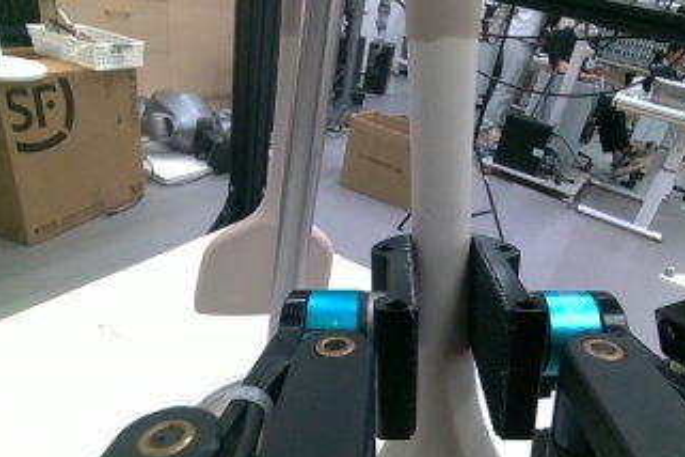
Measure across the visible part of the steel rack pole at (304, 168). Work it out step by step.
Actual span ≈ 1.7 cm
Edges: (284, 166), (318, 170)
Apparent span = √((318 - 284)² + (170 - 166)²) = 34 px
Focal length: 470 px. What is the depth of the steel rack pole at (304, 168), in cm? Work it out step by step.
Depth = focal length · actual span / apparent span = 470 · 1.7 / 34 = 23.5 cm
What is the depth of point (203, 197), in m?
2.040
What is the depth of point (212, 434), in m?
0.056
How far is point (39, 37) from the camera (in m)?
1.475
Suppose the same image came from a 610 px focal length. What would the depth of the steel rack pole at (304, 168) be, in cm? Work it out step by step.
Depth = focal length · actual span / apparent span = 610 · 1.7 / 34 = 30.5 cm
